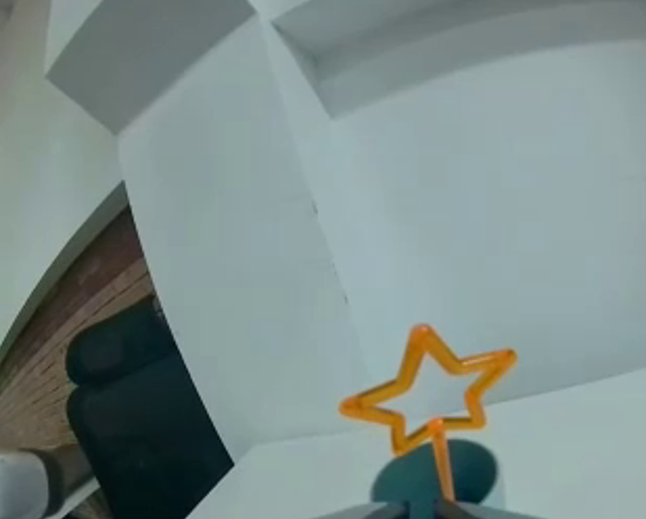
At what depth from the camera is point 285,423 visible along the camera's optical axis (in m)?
0.543

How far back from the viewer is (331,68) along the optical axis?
66.2 cm

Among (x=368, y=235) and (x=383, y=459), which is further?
(x=368, y=235)

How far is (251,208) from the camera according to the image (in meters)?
0.534

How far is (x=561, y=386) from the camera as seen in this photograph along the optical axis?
0.472 meters

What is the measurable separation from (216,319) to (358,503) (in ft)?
1.354

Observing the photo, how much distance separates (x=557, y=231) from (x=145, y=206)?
2.594 ft

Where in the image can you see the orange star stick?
(437,448)

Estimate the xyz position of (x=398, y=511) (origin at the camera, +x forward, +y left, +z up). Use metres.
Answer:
(0.081, -0.021, -0.083)

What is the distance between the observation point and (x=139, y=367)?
0.766 metres

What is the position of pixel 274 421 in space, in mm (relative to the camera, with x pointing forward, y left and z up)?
(554, 103, -295)

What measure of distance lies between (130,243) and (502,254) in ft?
3.349

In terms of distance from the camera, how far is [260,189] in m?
0.524

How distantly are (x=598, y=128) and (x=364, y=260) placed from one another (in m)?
0.501

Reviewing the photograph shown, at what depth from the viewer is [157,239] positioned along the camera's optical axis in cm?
64.5

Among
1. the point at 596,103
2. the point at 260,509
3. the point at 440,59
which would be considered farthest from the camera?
the point at 440,59

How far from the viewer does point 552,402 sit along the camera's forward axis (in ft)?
1.002

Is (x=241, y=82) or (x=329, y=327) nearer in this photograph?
(x=329, y=327)
